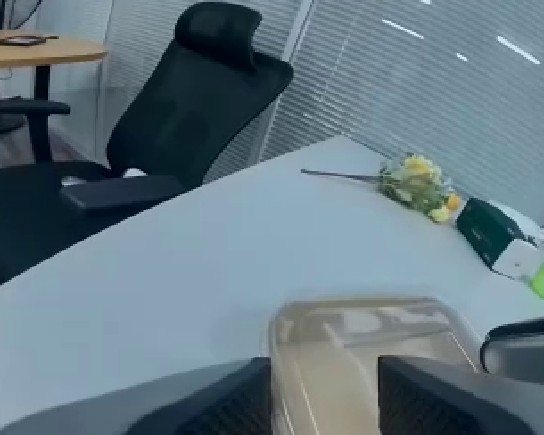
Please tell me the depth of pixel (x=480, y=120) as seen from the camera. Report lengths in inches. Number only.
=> 25.8
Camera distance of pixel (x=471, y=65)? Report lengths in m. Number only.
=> 0.615
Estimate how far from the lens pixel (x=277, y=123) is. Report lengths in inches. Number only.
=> 38.4
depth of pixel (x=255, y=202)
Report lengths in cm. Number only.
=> 31.8
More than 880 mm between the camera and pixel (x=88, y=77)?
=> Yes.
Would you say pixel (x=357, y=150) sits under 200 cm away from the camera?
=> Yes.
